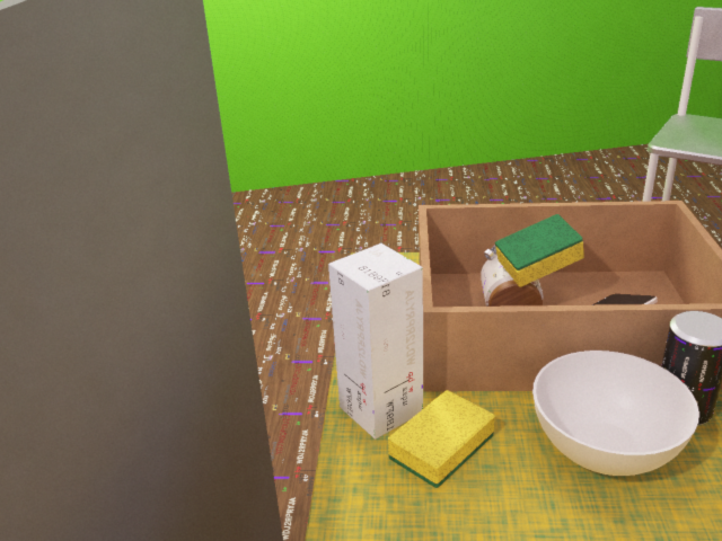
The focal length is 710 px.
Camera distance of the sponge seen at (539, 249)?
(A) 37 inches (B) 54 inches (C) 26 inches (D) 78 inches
(A)
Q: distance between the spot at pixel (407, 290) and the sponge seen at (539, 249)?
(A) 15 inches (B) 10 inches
(B)
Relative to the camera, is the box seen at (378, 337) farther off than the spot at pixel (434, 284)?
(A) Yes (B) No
(B)
